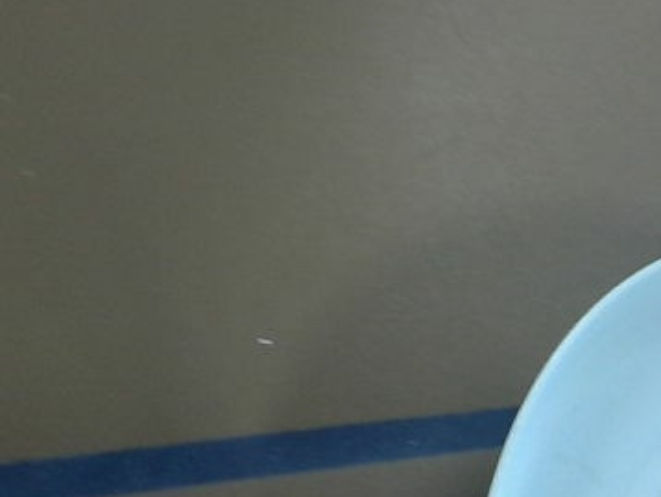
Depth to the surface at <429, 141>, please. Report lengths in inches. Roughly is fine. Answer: 10 inches, roughly.
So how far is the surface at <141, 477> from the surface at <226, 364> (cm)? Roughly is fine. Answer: I get 3 centimeters.
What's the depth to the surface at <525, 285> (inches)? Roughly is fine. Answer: The camera is 9 inches from the surface at <525, 285>.
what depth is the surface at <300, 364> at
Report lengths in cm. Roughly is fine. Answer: The depth is 21 centimeters.
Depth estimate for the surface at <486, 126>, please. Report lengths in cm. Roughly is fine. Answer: 25 centimeters.
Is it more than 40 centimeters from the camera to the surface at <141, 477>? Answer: no
